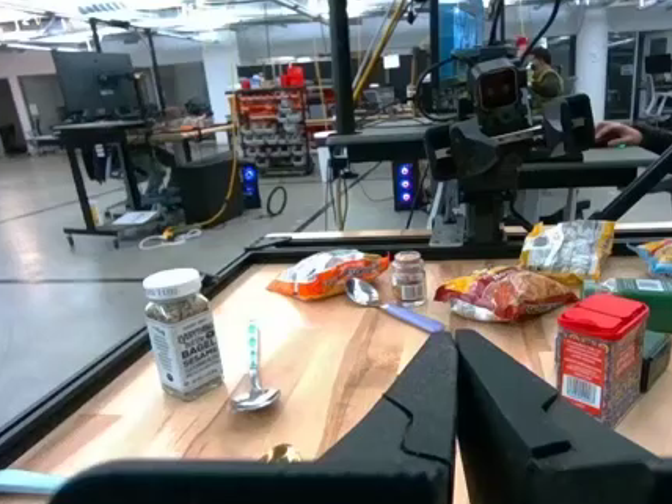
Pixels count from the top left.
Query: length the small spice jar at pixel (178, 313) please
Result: 114 millimetres.
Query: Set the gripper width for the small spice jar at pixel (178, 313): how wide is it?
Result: 53 millimetres.
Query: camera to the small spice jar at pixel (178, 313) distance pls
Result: 428 millimetres.
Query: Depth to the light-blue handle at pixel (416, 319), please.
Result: 565 millimetres.
